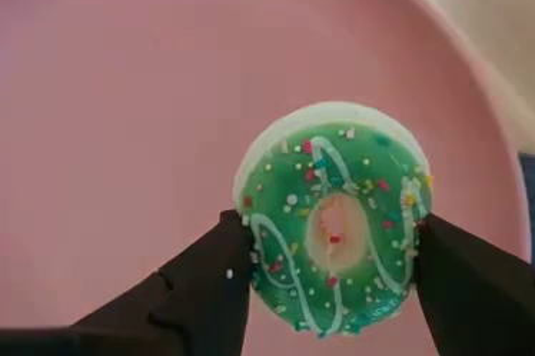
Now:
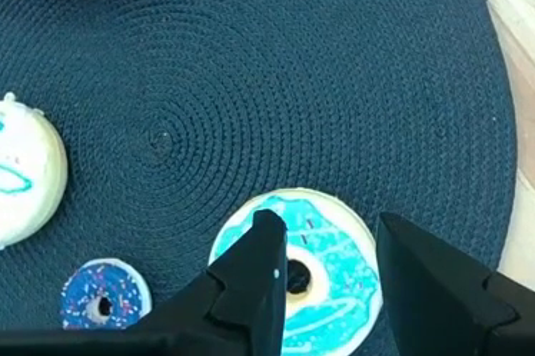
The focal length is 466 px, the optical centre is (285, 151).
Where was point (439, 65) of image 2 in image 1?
out of view
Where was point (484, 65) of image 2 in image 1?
out of view
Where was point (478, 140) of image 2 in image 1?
out of view
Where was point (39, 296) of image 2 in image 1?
out of view
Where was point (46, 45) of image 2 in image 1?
out of view
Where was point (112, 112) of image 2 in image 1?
out of view
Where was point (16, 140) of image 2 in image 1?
out of view
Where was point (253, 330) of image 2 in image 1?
on the gripper
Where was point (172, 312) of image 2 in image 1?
on the gripper
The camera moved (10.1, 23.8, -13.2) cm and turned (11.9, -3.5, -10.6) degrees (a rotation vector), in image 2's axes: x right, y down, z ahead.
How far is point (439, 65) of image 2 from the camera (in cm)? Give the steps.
Same point in image 1: out of view, so can't triangulate
Estimated depth ≈ 23.5 cm
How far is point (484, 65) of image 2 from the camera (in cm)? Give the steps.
Same point in image 1: out of view, so can't triangulate
Estimated depth ≈ 23.1 cm
